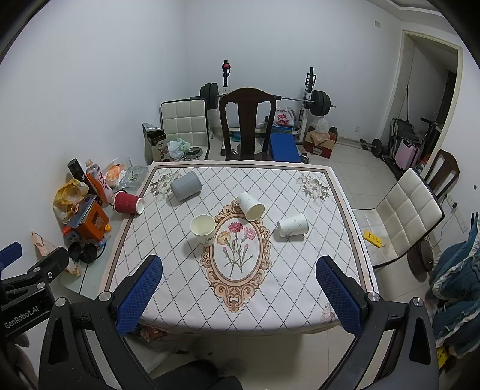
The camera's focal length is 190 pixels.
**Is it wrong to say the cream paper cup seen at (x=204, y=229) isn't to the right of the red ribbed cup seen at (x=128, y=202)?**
yes

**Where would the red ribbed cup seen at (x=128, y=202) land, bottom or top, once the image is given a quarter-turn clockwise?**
top

